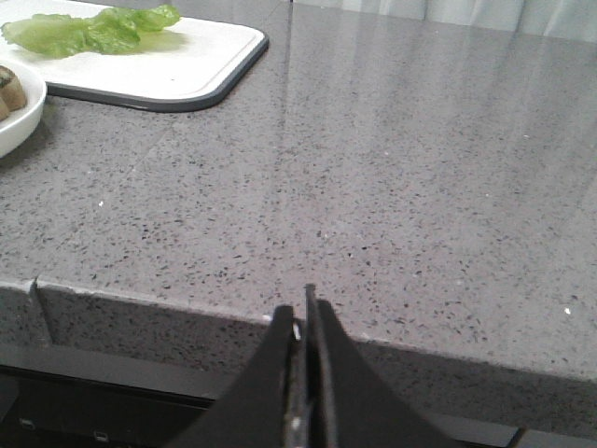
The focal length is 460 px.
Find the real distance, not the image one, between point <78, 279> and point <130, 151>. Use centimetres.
It comes to 11.1 centimetres.
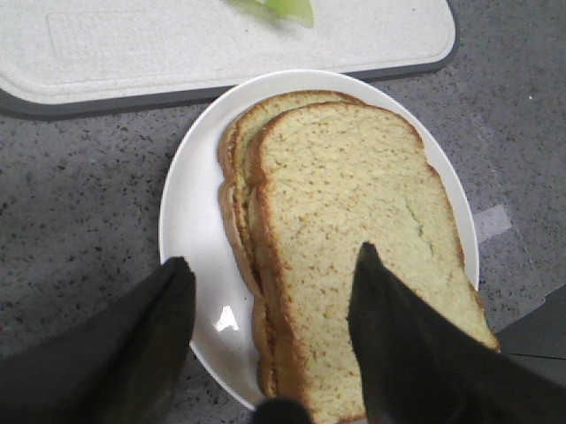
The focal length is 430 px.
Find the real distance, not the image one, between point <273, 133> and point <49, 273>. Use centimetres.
It comes to 11.4 centimetres.
